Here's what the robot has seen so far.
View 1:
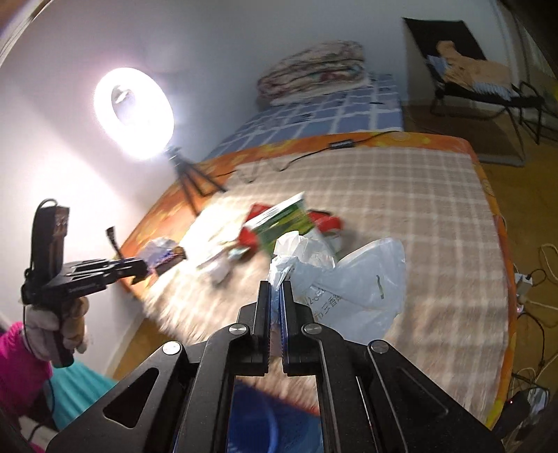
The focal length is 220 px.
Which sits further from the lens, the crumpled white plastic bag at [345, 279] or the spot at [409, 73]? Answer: The spot at [409, 73].
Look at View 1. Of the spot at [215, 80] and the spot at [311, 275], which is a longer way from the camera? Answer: The spot at [215, 80].
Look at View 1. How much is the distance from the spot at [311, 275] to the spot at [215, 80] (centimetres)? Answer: About 146.0 cm.
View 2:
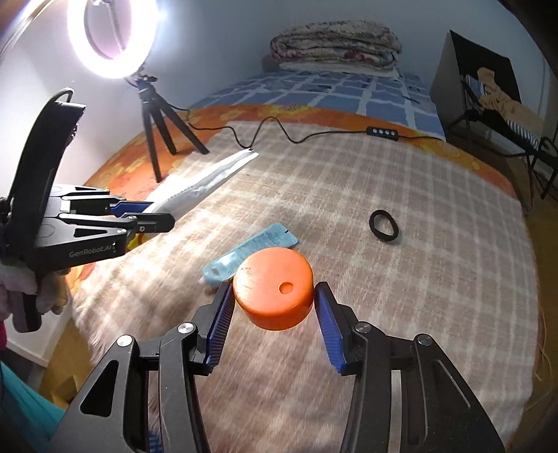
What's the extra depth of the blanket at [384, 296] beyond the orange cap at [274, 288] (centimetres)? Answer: About 6.7 cm.
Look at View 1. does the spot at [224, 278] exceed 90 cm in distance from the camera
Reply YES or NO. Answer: NO.
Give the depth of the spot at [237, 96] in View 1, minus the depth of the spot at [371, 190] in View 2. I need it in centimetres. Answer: 100.6 cm.
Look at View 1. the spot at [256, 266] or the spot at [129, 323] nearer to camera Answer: The spot at [256, 266].
